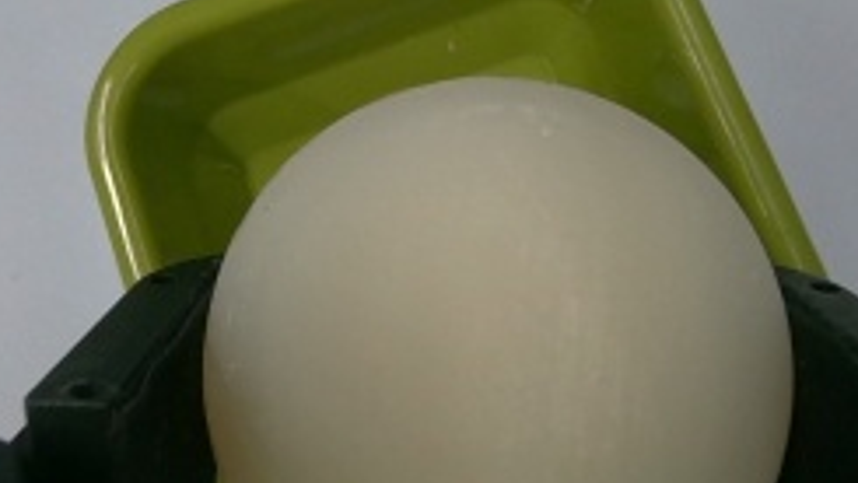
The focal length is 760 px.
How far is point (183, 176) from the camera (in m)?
0.122
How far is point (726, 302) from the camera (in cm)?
7.0
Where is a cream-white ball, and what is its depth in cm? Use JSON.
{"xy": [502, 358], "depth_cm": 6.4}
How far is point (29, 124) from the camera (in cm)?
15.3
